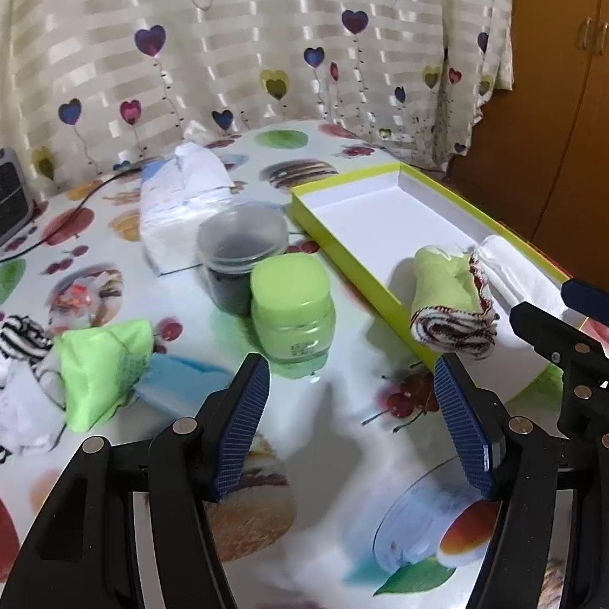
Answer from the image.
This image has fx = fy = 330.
width across the green-lidded jar	5.0 cm
lens-to-tissue pack distance	24.9 cm
camera range to the folded green cloth	17.1 cm
the green-lidded jar len	7.0 cm
farther one between the green-lidded jar and the rolled white towel	the rolled white towel
real distance the tissue pack seen at [183, 209] to the rolled white towel seen at [519, 271]	29.2 cm
